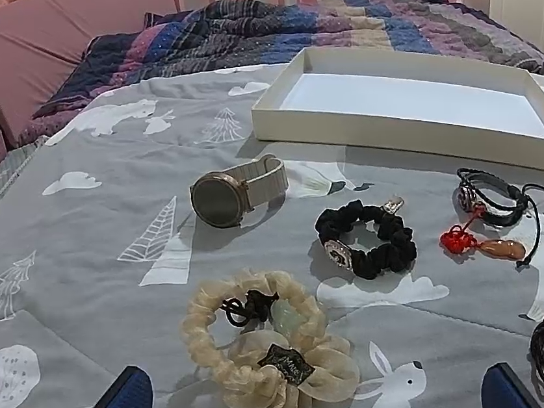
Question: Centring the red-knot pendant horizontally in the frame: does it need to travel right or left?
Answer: Left

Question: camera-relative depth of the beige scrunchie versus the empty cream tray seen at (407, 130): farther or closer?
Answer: Closer

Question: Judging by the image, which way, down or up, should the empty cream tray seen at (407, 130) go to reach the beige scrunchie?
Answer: Down

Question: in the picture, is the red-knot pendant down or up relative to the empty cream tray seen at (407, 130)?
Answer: Down

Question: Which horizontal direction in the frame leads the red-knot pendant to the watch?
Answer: Left

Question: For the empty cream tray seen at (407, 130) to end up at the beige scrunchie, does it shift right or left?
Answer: Left

